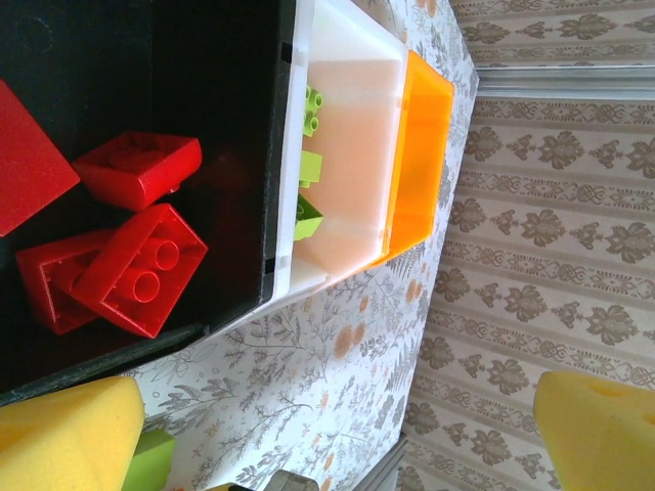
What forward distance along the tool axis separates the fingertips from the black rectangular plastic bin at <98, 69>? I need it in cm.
The black rectangular plastic bin at <98, 69>: 11.7 cm.
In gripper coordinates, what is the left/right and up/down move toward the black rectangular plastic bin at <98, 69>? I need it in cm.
Aligning the claw with the black rectangular plastic bin at <98, 69> in the end effector's frame takes 10.3 cm left and 6.6 cm up.
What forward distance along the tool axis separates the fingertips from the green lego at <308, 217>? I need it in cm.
Around 18.3 cm forward.
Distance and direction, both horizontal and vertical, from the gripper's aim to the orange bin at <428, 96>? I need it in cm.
8.3 cm right and 3.8 cm up should do it.
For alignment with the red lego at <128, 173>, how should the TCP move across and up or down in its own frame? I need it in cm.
The in-plane displacement from the gripper axis to the red lego at <128, 173> amounts to 7.9 cm left and 3.1 cm up.
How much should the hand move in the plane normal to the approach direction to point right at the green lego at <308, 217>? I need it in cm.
The in-plane displacement from the gripper axis to the green lego at <308, 217> amounts to 1.8 cm left and 2.9 cm down.
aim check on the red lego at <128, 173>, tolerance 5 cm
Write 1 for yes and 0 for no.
0
